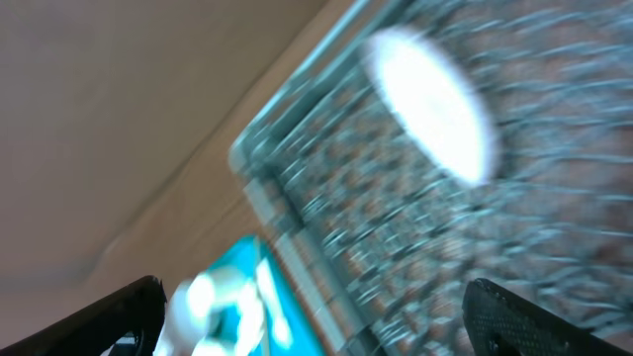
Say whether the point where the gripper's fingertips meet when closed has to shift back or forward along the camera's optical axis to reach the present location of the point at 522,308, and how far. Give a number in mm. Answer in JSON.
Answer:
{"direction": "back", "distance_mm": 23}

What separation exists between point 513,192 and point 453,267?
11.9cm

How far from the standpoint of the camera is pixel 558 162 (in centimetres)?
35.3

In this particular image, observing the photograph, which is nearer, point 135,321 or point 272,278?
point 135,321

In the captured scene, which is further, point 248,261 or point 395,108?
point 248,261

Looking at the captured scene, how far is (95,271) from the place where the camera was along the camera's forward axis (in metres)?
0.966

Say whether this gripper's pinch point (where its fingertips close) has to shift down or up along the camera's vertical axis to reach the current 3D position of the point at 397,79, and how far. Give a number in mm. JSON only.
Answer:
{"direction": "up", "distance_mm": 136}

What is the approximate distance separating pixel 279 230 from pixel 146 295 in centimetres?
48.9

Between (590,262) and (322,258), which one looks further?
(322,258)

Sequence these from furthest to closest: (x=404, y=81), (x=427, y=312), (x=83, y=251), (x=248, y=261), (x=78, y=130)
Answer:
(x=83, y=251) > (x=248, y=261) > (x=78, y=130) > (x=427, y=312) > (x=404, y=81)

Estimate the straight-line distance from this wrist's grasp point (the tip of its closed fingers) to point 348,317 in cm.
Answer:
44.3

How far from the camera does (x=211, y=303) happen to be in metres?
0.555

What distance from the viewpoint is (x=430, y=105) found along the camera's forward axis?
304 mm

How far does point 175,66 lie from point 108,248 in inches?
25.85

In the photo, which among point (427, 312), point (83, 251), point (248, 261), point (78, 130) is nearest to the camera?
point (427, 312)

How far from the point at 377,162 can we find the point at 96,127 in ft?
1.486

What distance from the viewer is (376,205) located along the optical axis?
0.472 m

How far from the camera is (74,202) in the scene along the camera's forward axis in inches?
25.46

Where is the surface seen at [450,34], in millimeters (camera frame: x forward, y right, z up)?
(417, 179, 186)

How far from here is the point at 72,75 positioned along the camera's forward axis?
0.421m

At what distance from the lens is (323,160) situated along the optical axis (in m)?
0.522

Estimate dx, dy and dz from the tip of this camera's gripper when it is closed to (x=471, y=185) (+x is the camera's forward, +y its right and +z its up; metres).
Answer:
(0.304, 0.197, 0.024)

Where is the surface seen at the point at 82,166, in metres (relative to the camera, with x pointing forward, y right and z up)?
(0.577, -0.420, 0.018)

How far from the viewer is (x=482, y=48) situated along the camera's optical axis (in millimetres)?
397

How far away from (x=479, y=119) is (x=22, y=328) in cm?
120.5

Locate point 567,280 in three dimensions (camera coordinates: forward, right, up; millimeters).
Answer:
(345, 275, -113)

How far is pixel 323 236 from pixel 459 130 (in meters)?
0.299
